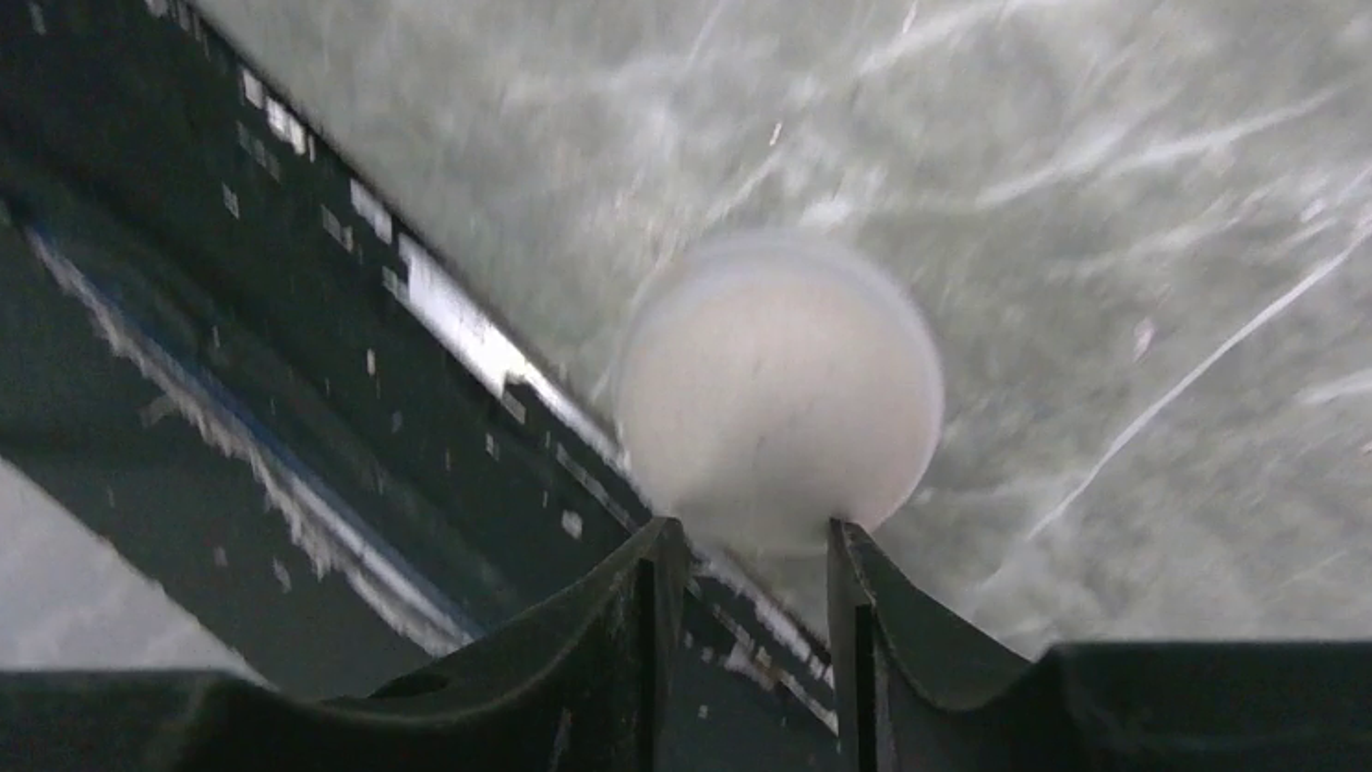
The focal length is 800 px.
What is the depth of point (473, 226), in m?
0.155
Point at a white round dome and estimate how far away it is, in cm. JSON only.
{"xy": [780, 386], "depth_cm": 14.8}
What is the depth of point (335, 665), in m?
0.194
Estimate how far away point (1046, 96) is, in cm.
13.2
